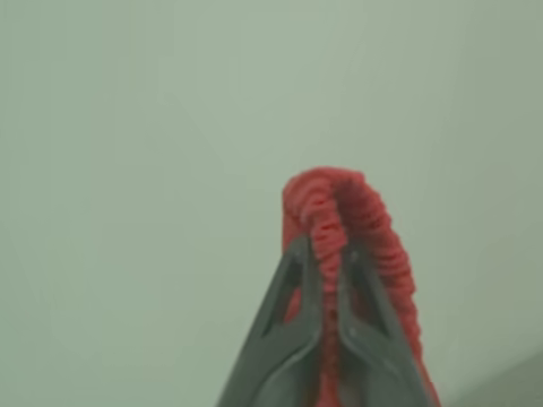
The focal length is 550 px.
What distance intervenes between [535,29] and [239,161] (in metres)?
0.485

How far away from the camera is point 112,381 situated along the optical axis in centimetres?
53.7

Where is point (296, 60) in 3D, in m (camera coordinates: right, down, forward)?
(0.030, -0.152, 0.593)

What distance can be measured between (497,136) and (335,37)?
287 millimetres

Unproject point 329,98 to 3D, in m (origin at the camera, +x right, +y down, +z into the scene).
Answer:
(0.068, -0.117, 0.617)

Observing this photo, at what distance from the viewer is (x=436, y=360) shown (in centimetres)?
72.0

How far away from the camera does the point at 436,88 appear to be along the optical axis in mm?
684

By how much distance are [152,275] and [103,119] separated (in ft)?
0.506

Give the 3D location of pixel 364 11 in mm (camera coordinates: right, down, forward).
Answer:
(108, -217, 626)

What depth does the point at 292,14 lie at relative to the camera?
585 mm

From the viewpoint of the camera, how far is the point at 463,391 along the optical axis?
0.743 metres

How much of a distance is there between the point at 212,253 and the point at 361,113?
0.237m

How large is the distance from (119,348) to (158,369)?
0.153 ft

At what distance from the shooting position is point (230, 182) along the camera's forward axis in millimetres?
575

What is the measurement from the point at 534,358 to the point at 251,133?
0.558 meters

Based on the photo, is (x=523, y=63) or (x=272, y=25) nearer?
(x=272, y=25)

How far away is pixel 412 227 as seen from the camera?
686 millimetres

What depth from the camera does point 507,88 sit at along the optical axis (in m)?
0.739

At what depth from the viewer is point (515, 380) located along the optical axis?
2.385ft
